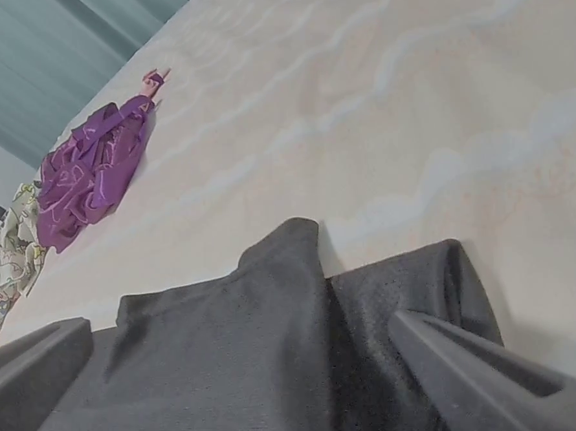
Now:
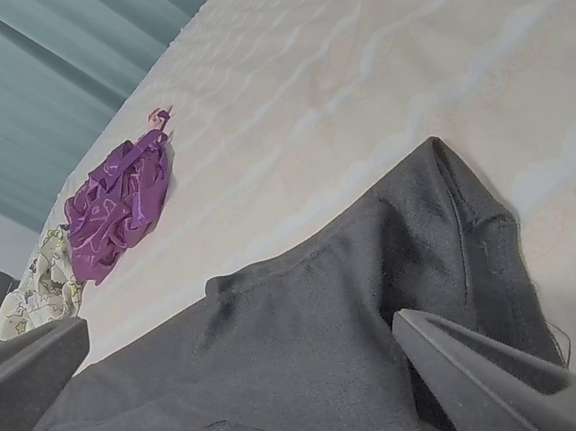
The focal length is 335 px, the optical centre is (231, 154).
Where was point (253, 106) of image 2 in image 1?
[240, 94]
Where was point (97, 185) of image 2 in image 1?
[74, 146]
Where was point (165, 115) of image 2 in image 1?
[159, 80]
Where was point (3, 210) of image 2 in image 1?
[4, 143]
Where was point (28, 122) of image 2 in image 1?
[37, 59]
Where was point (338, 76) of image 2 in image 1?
[344, 82]
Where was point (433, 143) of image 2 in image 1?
[448, 241]
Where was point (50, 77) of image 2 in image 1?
[63, 16]
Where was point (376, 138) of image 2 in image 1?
[371, 192]
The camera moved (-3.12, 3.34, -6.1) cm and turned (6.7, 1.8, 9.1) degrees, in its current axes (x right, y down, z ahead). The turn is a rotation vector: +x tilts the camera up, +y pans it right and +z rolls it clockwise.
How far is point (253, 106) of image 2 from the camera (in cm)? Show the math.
Match in image 1: (240, 94)
Lens distortion: small
Without the rotation = (240, 94) rotated by (-6.7, -1.8, -9.1) degrees = (223, 134)
Parallax in x = 223 - 253 = -30 px
Pixels from centre = 223 - 231 = -8 px
Depth = (focal length · move right - pixels from centre · move ahead) / parallax = (335 · (-3.12) - (-8) · (-6.1)) / (-30) = (-1045.2 - 48.8) / (-30) = -1094 / (-30) = 36.5 cm
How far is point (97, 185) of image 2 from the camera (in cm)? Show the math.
Match in image 1: (74, 146)
Lens distortion: too large to triangulate
Estimated depth ≈ 57.2 cm
